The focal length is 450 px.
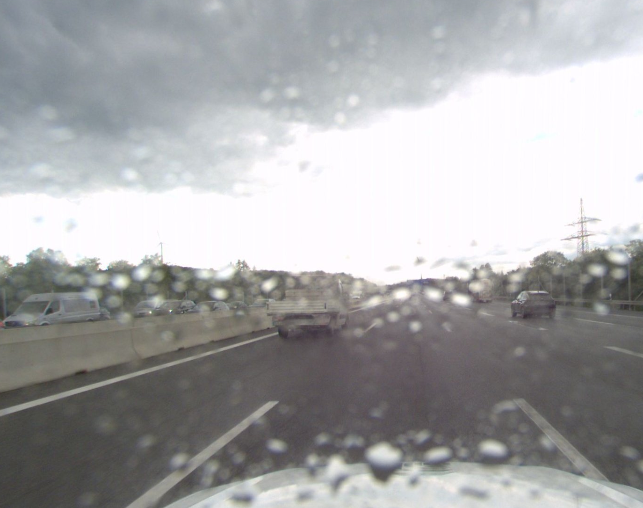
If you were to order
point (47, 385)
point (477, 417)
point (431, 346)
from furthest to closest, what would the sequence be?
point (431, 346) > point (47, 385) > point (477, 417)

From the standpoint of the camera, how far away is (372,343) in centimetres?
1409

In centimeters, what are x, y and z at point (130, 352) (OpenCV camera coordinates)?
(-447, 242, 1201)

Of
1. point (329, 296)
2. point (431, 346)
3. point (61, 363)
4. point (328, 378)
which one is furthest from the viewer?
point (329, 296)

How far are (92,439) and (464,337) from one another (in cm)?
1220

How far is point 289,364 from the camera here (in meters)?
10.3

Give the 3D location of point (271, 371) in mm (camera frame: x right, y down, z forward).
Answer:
(-920, 2380, 9426)

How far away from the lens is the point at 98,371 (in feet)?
35.0

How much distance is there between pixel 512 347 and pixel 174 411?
29.3ft

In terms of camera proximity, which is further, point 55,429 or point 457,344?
point 457,344

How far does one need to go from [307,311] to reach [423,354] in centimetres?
417

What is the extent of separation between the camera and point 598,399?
557cm

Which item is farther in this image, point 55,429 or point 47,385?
point 47,385

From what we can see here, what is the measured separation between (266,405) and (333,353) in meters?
5.67

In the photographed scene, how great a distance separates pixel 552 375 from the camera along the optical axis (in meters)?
7.44

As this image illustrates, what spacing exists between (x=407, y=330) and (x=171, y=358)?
9913 millimetres

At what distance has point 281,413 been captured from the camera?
595 cm

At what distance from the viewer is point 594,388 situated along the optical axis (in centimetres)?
627

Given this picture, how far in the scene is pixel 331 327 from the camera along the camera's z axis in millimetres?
16621

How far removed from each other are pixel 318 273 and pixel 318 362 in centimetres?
653

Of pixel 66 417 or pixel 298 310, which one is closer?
pixel 66 417

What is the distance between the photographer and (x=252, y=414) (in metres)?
5.90

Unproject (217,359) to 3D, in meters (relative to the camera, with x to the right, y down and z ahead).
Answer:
(-2.51, 2.68, 12.04)
